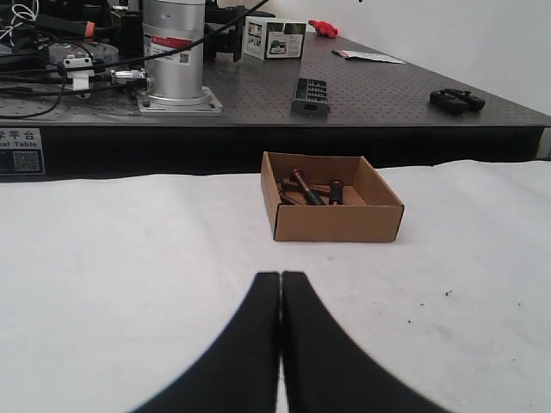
(1) Camera-to-spot at (7, 79) range in inches? Answer in JSON.
Solution: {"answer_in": 26.9}
(2) Looking at this photo, is the spot at (462, 303) or the spot at (535, 155) farther from where the picture was taken? Answer in JSON.
Solution: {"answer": "spot at (535, 155)"}
(3) Could you figure out which of the spot at (499, 95) and the spot at (395, 100) is farther away? Answer in JSON.
Solution: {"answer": "spot at (499, 95)"}
(4) Using depth, how far is the spot at (7, 79) from the spot at (294, 183) in inches? Answer in JSON.
Solution: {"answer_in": 19.3}
